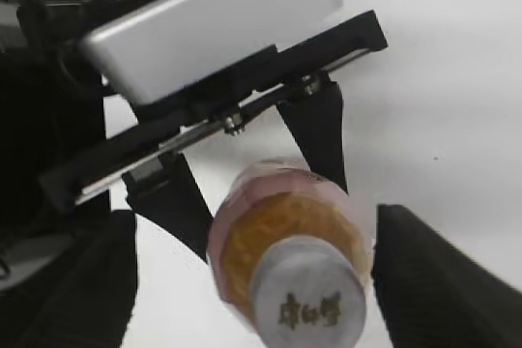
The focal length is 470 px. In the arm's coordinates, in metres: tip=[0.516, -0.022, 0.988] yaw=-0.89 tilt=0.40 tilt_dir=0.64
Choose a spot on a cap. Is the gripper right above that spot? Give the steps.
Cap: at (306, 311)
Spot straight below the gripper: (254, 216)
Gap right in the picture ≈ 0.012 m
Gap up in the picture ≈ -0.016 m
Picture right, in the arm's axes = (cos(yaw), sin(yaw)) = (cos(-0.89), sin(-0.89)) = (0.629, -0.777)
Picture up, in the arm's axes = (-sin(yaw), cos(yaw)) = (0.777, 0.629)
Move = gap right * picture right + gap up * picture up = 0.012 * (0.629, -0.777) + (-0.016) * (0.777, 0.629) = (-0.005, -0.019) m
Goal = tip + move = (0.516, -0.022) + (-0.005, -0.019) = (0.511, -0.041) m
Length of the move = sqrt((-0.005)^2 + (-0.019)^2) = 0.01965 m
Lined up (within 0.02 m)? 0.01965 < 0.02, so yes
